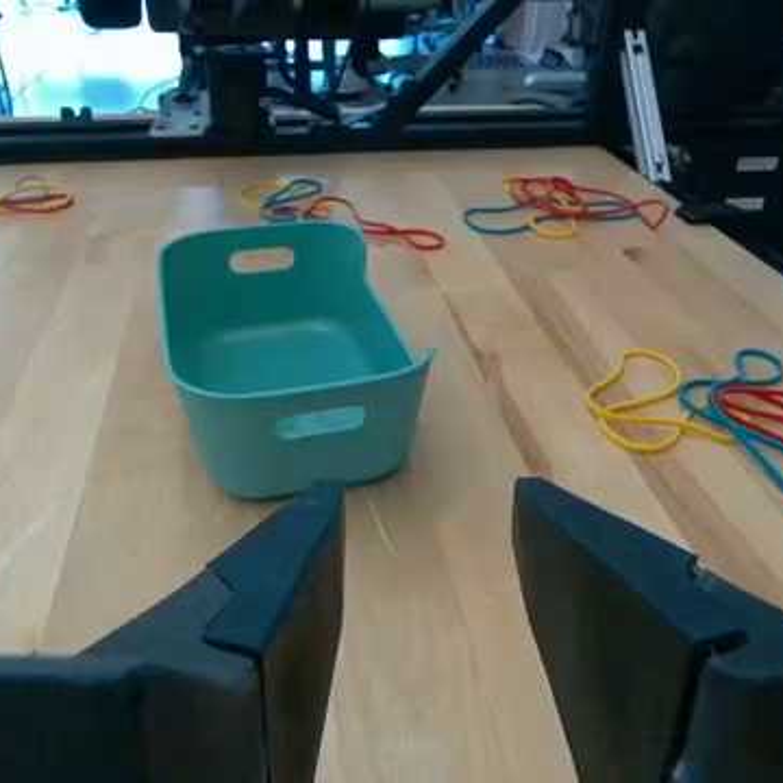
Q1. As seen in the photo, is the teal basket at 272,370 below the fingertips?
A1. no

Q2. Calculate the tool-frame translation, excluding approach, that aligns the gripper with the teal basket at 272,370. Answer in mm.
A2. 60 mm left, then 54 mm down

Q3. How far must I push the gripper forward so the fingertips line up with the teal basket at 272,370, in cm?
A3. 24.5 cm

